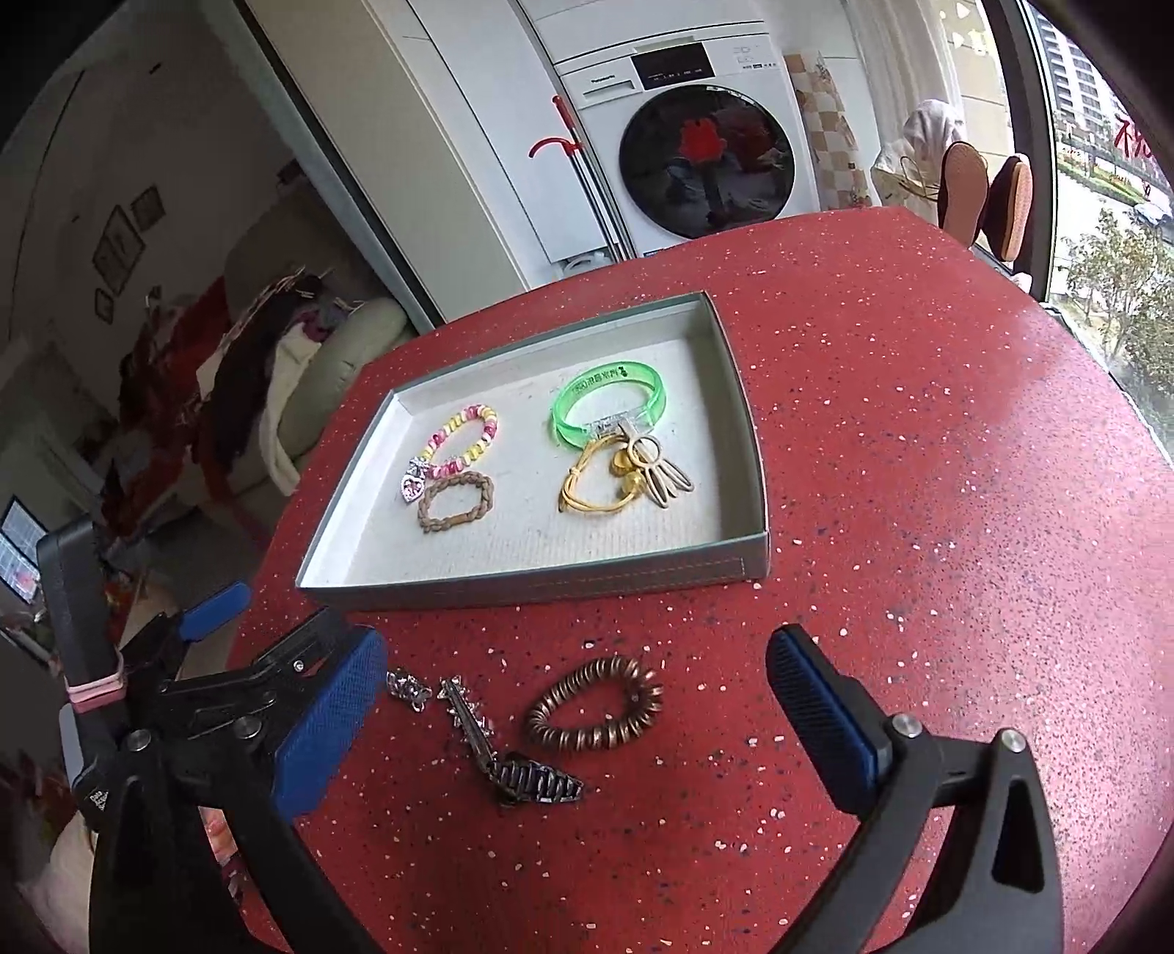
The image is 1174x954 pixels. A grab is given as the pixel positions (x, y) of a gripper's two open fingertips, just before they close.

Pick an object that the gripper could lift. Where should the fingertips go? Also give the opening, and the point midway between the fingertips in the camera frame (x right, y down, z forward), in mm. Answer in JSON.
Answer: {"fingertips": [[596, 648], [603, 774]], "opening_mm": 58, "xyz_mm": [11, 89, 178]}

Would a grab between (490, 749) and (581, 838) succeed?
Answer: Yes

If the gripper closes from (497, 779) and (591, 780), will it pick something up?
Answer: No

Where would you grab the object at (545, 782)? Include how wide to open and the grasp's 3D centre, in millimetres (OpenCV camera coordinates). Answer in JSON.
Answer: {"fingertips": [[505, 755], [583, 806]], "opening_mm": 44, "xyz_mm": [-13, 116, 162]}

